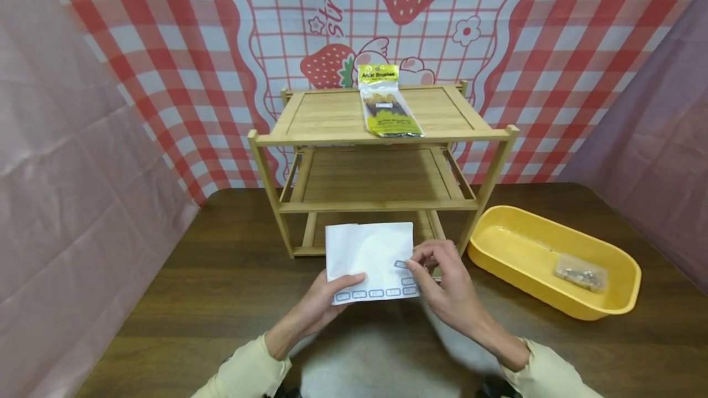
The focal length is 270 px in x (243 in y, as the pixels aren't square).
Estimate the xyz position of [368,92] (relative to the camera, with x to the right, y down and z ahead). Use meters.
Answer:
(0.036, -0.210, 0.483)

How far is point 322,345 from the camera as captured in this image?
0.425 metres

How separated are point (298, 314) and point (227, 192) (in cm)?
51.7

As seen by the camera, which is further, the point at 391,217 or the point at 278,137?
the point at 391,217

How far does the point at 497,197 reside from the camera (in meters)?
0.712

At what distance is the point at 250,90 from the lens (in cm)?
53.1

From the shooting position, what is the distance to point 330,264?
375 mm

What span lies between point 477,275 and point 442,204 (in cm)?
18.4

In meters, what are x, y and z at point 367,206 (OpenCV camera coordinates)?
(0.032, 0.015, 0.449)

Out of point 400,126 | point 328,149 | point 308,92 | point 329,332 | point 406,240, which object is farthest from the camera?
point 328,149

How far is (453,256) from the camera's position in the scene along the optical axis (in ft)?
1.176

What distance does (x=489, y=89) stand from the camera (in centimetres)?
52.4

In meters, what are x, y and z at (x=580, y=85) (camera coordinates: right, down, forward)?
(0.463, -0.248, 0.534)

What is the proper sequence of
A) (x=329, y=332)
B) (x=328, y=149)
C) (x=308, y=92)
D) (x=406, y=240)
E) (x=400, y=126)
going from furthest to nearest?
1. (x=328, y=149)
2. (x=308, y=92)
3. (x=329, y=332)
4. (x=406, y=240)
5. (x=400, y=126)

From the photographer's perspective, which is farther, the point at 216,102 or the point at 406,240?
the point at 216,102

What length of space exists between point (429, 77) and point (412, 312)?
47.2 cm

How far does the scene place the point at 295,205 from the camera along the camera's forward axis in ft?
1.518

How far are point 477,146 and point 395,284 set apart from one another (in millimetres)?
443

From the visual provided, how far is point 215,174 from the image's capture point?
70.7 centimetres

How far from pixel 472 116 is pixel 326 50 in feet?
0.919

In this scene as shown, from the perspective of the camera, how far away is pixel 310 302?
1.148ft

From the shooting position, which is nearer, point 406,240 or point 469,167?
point 406,240

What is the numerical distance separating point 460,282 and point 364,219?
1.035 ft
